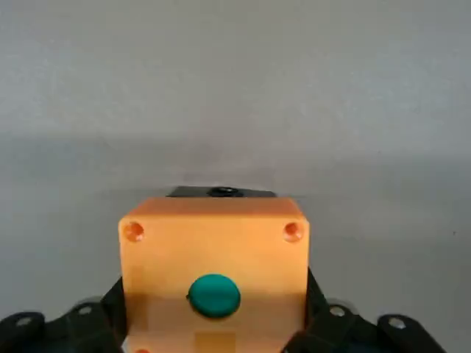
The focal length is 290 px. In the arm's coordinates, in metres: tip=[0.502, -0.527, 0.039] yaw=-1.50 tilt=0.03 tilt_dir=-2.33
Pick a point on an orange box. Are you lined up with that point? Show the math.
Orange box: pixel (213, 265)
Spot straight below the gripper: (221, 273)
Gap right in the picture ≈ -0.001 m
Gap up in the picture ≈ 0.022 m
Picture right, in the arm's axes = (cos(yaw), sin(yaw)) = (cos(-1.50), sin(-1.50)) = (0.071, -0.997)
Picture up, in the arm's axes = (-sin(yaw), cos(yaw)) = (0.997, 0.071)
Move = gap right × picture right + gap up × picture up = -0.001 × (0.071, -0.997) + 0.022 × (0.997, 0.071) = (0.022, 0.003) m
Goal = tip + move = (0.502, -0.527) + (0.022, 0.003) = (0.524, -0.524) m
Length of the move = √(0.022² + 0.003²) = 0.022 m
Lined up (within 0.02 m)? 0.022 ≥ 0.02, so no
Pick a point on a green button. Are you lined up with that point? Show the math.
Green button: pixel (214, 296)
Spot straight below the gripper: (221, 273)
Gap right in the picture ≈ -0.001 m
Gap up in the picture ≈ 0.008 m, after correcting for the viewing angle (in raw pixels, the point is below the landing spot)
Picture right, in the arm's axes = (cos(yaw), sin(yaw)) = (cos(-1.50), sin(-1.50)) = (0.071, -0.997)
Picture up, in the arm's axes = (-sin(yaw), cos(yaw)) = (0.997, 0.071)
Move = gap right × picture right + gap up × picture up = -0.001 × (0.071, -0.997) + 0.008 × (0.997, 0.071) = (0.008, 0.002) m
Goal = tip + move = (0.502, -0.527) + (0.008, 0.002) = (0.510, -0.525) m
Length of the move = √(0.008² + 0.002²) = 0.008 m
Lined up (within 0.02 m)? 0.008 < 0.02, so yes
